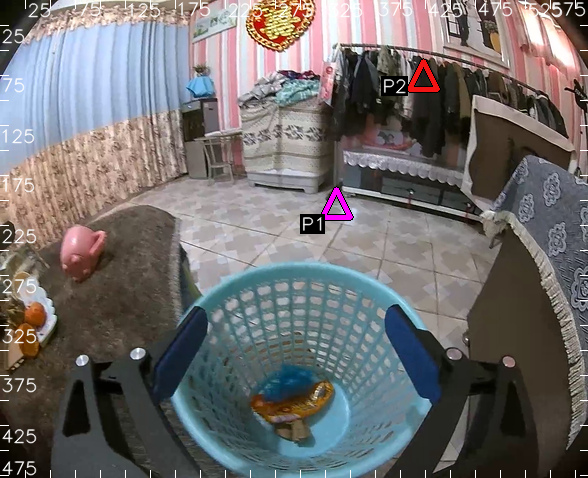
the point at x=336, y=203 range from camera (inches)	69.9
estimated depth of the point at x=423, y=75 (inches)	42.8
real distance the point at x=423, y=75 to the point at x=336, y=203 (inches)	49.7
